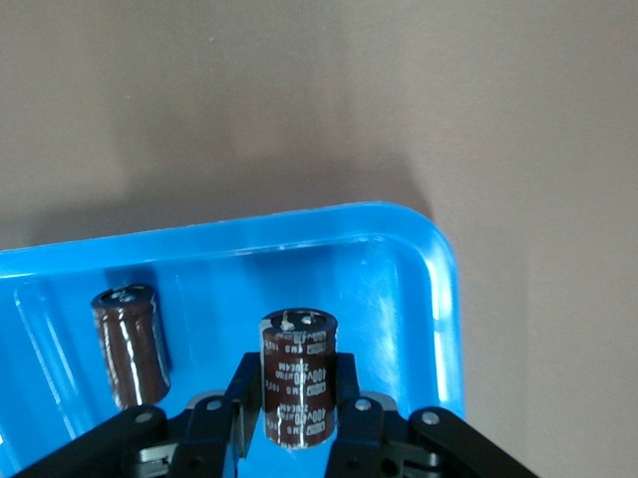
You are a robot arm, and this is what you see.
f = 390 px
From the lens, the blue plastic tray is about 20.0cm away.
